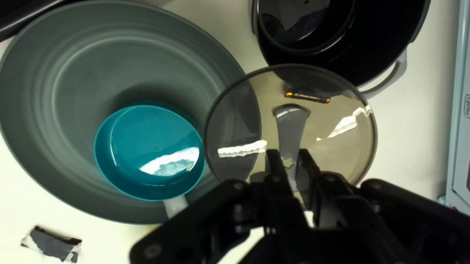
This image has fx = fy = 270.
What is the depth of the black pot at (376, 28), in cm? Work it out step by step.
Physical span ≈ 10.9 cm
Edge pixels: (261, 49), (405, 49)
Span in pixels = 405 - 261 = 144 px
Depth = focal length * physical span / span in pixels = 270 * 10.9 / 144 = 20.4 cm
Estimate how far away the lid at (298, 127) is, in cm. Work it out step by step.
Physical span ≈ 10.8 cm
Edge pixels: (208, 115), (376, 138)
Span in pixels = sqrt((376 - 208)^2 + (138 - 115)^2) = 170 px
Depth = focal length * physical span / span in pixels = 270 * 10.8 / 170 = 17.2 cm
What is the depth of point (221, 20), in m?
0.250
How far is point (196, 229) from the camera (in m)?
0.094
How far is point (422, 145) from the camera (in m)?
0.336
